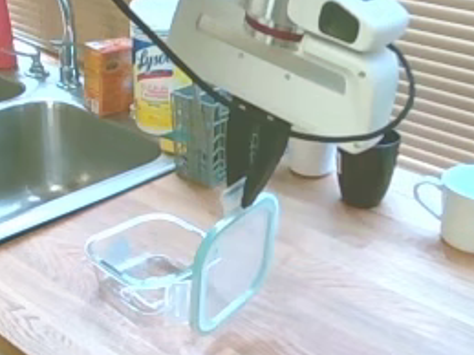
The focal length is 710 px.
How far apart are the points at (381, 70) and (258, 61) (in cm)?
10.1
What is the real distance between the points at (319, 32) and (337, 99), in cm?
5.3
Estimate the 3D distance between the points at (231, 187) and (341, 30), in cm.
18.8
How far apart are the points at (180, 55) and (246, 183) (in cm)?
12.2
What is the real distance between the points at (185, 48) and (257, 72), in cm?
7.4
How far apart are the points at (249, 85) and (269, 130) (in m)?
0.04
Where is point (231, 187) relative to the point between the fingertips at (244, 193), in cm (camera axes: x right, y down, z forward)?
-1.2, -0.4, -0.8
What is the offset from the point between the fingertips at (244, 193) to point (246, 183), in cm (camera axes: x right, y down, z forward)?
0.1, -0.7, -2.0
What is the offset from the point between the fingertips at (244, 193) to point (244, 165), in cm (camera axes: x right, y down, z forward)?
-0.1, -2.3, -1.7
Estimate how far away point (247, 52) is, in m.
0.56
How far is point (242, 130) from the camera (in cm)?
60.1
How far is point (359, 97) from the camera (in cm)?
51.1
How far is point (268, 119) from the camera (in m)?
0.58
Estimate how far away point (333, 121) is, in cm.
53.5
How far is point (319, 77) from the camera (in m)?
0.53
